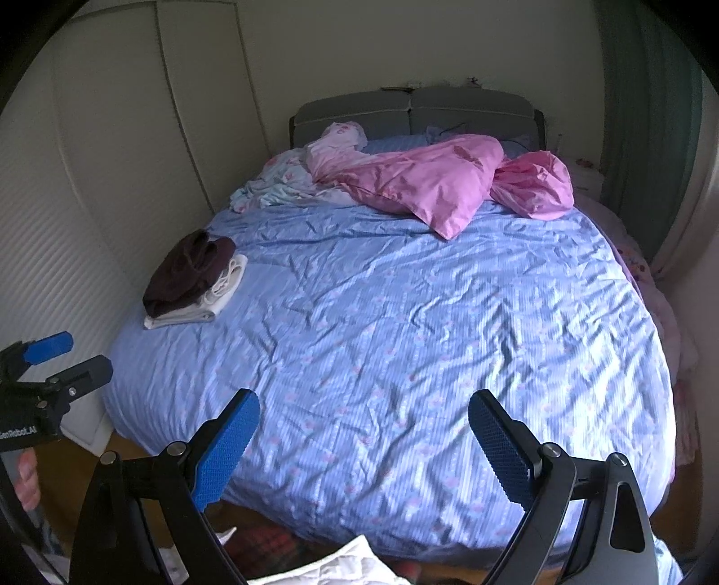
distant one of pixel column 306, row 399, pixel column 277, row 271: pixel column 277, row 271
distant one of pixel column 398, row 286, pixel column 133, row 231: pixel column 133, row 231
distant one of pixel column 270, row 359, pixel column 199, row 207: pixel column 199, row 207
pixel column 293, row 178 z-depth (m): 1.135
